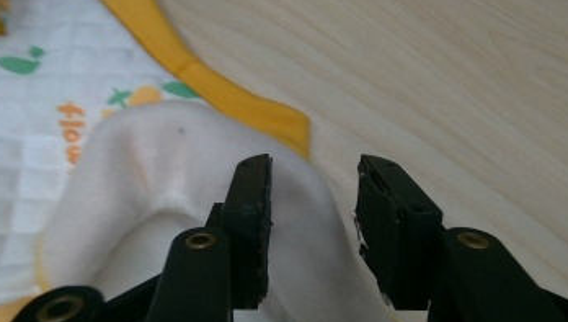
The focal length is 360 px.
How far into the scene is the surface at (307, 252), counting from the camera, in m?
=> Approx. 0.094 m.
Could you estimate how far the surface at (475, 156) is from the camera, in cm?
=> Approx. 14.4 cm.
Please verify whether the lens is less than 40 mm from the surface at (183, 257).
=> No.
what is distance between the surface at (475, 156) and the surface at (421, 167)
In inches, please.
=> Approx. 0.9 in.
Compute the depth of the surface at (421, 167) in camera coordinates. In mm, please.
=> Approx. 140 mm.
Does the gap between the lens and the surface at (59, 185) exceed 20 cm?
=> No.
